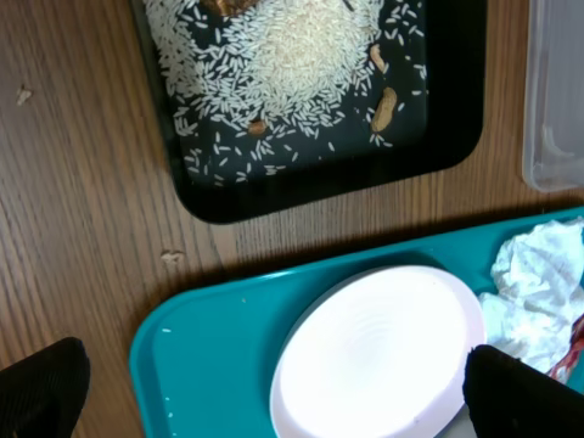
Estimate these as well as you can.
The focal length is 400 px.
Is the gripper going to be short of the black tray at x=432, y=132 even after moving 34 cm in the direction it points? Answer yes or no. no
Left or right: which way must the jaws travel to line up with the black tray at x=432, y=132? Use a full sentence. Relative to the gripper, the black tray at x=432, y=132 is on the right.
